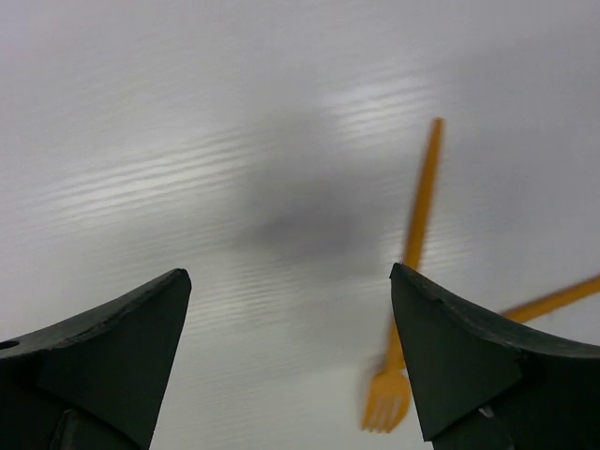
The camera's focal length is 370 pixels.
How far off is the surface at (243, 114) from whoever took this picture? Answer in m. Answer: Its depth is about 0.182m.
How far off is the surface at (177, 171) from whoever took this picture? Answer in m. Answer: Its depth is about 0.190m.
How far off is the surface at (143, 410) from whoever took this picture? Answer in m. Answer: Its depth is about 0.106m.
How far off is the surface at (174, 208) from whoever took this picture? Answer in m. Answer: Its depth is about 0.195m.
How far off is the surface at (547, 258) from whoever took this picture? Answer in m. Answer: Its depth is about 0.190m.
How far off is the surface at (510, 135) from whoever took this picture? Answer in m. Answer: Its depth is about 0.178m.
